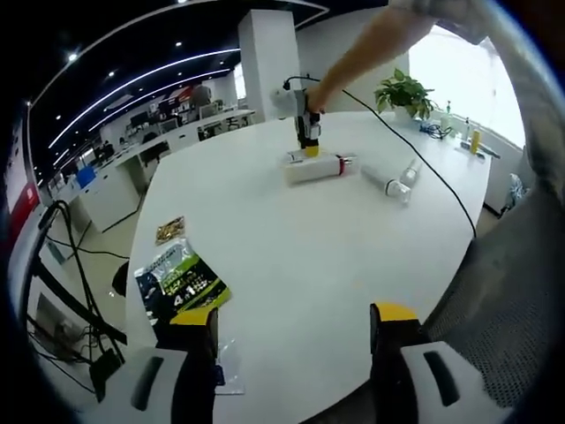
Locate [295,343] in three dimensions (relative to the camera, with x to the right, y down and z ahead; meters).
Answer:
(0.004, 0.110, 0.145)

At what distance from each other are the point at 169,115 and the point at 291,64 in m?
3.528

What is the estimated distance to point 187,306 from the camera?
0.175m

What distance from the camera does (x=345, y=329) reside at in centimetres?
15.1

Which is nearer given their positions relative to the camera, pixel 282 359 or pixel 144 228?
pixel 282 359

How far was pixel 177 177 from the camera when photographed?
0.487 metres

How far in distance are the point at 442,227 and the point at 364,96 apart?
284.3cm

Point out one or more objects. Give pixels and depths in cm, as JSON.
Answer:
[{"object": "glossy printed packet", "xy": [182, 288], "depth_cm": 19.3}]

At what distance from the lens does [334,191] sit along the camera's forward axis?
1.100 feet

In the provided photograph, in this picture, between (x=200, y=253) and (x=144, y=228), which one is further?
(x=144, y=228)

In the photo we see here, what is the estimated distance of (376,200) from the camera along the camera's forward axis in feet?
1.003

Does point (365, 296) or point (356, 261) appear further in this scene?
point (356, 261)

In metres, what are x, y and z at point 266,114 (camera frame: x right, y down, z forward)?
(-0.374, -1.616, 2.425)

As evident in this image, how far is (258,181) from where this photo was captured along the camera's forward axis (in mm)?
393

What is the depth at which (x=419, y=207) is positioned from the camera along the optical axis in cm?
28.1

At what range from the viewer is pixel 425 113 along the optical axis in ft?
2.503

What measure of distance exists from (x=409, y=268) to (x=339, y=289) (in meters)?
0.095

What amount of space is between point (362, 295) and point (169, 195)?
475 millimetres
